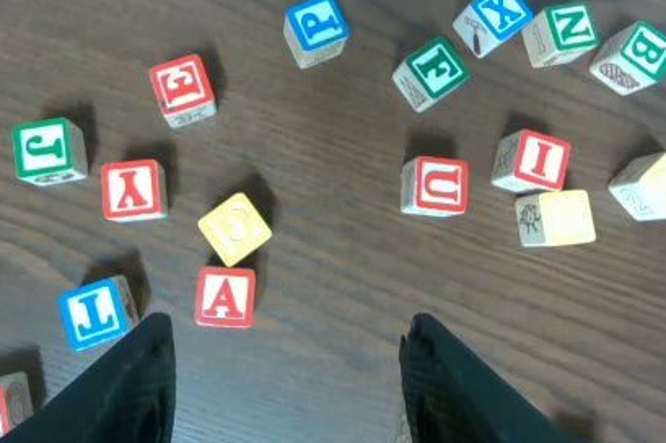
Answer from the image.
[request] To drag a selection box from the center of the blue-lettered cube seen at column 98, row 308 to the center of the yellow cube seen at column 233, row 227 in top-origin pixel coordinates, would the y displacement be positive or negative?
[reply] negative
[request] In this photo, which way should my eyes move to go from the blue-lettered cube seen at column 98, row 308 to the yellow cube seen at column 233, row 227, right or left?
[reply] right
[request] To put the yellow cube seen at column 233, row 227 on the opposite side of the blue-lettered cube seen at column 98, row 308 in the camera's view, should it be moved left or right?
[reply] left
